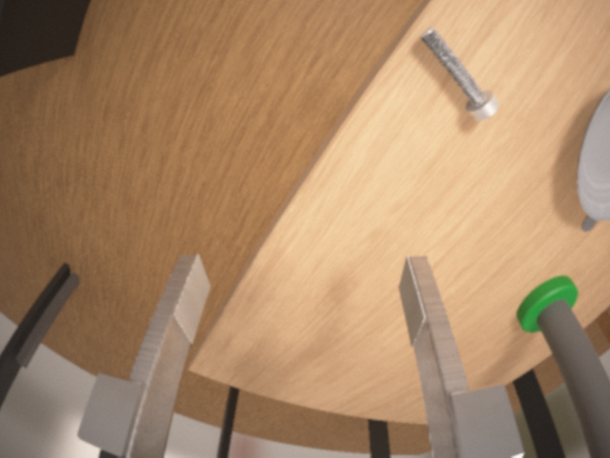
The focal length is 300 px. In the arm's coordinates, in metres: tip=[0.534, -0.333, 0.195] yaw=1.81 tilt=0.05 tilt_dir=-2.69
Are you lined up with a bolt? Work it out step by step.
Bolt: at (478, 99)
Going straight down, the gripper lands at: (310, 177)
Offset right in the picture ≈ 0.110 m
Offset up in the picture ≈ 0.068 m
Picture right, in the arm's axes = (cos(yaw), sin(yaw)) = (cos(1.81), sin(1.81)) = (-0.237, 0.972)
Picture up, in the arm's axes = (-sin(yaw), cos(yaw)) = (-0.972, -0.237)
Move = offset right · picture right + offset up · picture up = 0.110 · (-0.237, 0.972) + 0.068 · (-0.972, -0.237) = (-0.092, 0.091) m
Goal = tip + move = (0.534, -0.333) + (-0.092, 0.091) = (0.442, -0.242) m
Length of the move = √((-0.092)² + 0.091²) = 0.129 m
Lined up (within 0.02 m)? 0.129 ≥ 0.02, so no
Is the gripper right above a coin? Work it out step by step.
Coin: at (588, 223)
Going straight down, the gripper lands at: (310, 177)
Offset right in the picture ≈ 0.297 m
Offset up in the picture ≈ -0.040 m
Picture right, in the arm's axes = (cos(yaw), sin(yaw)) = (cos(1.81), sin(1.81)) = (-0.237, 0.972)
Picture up, in the arm's axes = (-sin(yaw), cos(yaw)) = (-0.972, -0.237)
Move = offset right · picture right + offset up · picture up = 0.297 · (-0.237, 0.972) + (-0.040) · (-0.972, -0.237) = (-0.032, 0.298) m
Goal = tip + move = (0.534, -0.333) + (-0.032, 0.298) = (0.502, -0.035) m
Length of the move = √((-0.032)² + 0.298²) = 0.300 m
Lined up (within 0.02 m)? 0.300 ≥ 0.02, so no
